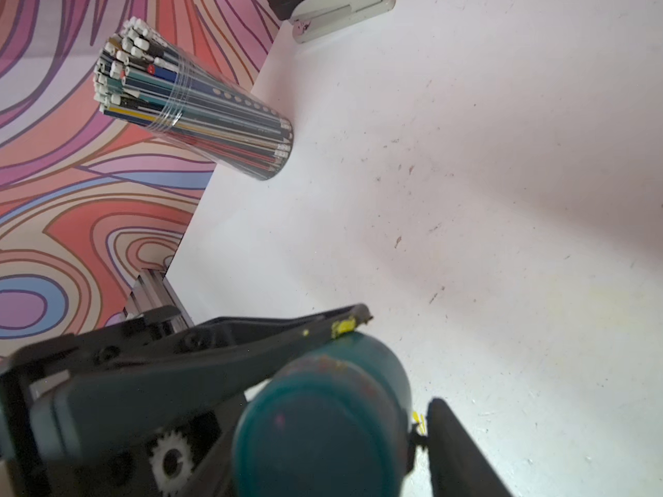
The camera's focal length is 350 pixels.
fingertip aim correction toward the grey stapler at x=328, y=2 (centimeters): left: 2.5 / up: 11.8
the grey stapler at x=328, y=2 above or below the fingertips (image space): above
